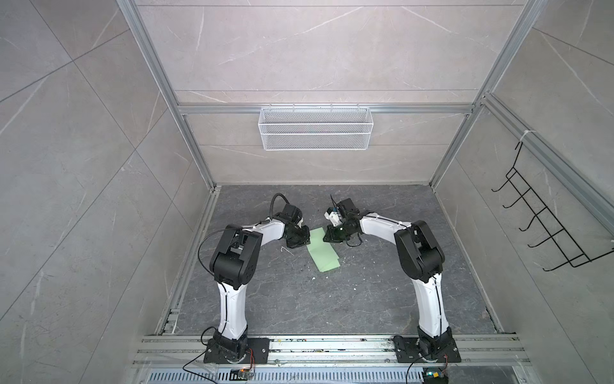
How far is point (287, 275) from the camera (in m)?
0.916
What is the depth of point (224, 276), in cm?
54.6
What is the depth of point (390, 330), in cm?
79.3
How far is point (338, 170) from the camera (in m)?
1.212
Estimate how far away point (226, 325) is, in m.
0.616
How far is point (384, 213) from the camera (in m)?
1.134
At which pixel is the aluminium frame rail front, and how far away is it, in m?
(163, 350), 0.760 m
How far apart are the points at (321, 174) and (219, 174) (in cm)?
53.7
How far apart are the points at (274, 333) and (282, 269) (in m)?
0.230
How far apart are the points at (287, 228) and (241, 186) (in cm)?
57.0
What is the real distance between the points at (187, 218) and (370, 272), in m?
0.822
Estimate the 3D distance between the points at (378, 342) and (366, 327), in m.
0.056
